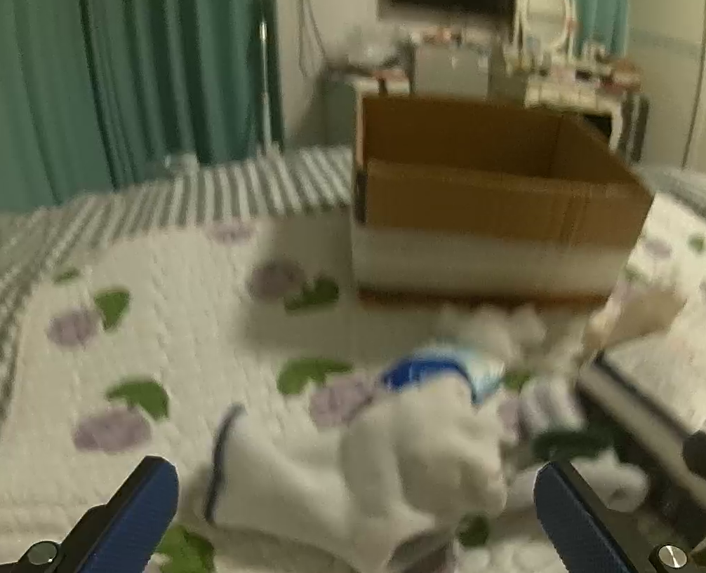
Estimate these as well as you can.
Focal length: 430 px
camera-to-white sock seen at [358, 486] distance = 6 inches.
